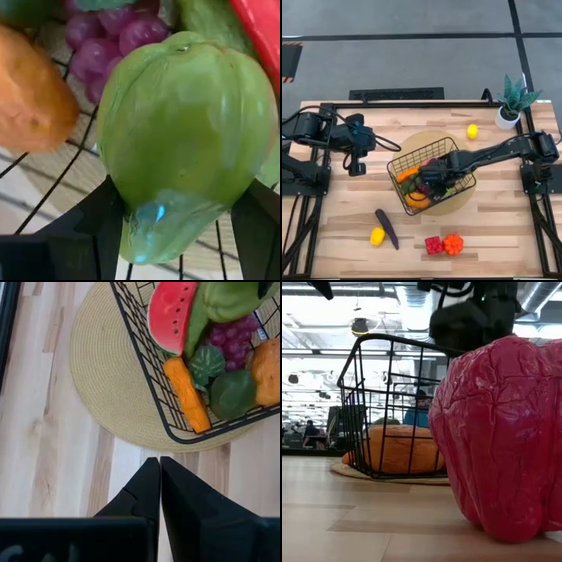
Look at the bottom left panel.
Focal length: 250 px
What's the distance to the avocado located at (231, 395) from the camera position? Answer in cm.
Its depth is about 32.5 cm.

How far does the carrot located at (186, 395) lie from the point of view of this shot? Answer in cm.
Close to 36.0 cm.

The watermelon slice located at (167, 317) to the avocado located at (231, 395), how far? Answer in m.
Estimated: 0.145 m.

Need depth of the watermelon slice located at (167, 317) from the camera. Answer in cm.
It's 36.3 cm away.

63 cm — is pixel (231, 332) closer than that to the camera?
Yes.

